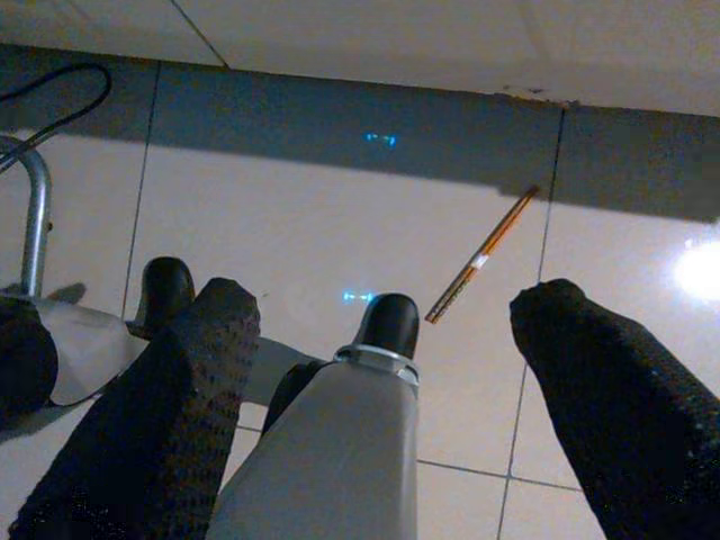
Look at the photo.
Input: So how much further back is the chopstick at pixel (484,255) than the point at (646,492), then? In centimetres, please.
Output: That's about 53.5 cm.
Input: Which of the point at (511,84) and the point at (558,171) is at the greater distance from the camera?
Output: It would be the point at (558,171).
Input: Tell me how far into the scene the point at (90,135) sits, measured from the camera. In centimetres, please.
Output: Roughly 65.9 cm.
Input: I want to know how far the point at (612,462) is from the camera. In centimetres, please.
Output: Somewhere near 6.7 cm.
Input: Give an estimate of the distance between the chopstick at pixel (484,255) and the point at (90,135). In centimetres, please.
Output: Close to 59.2 cm.
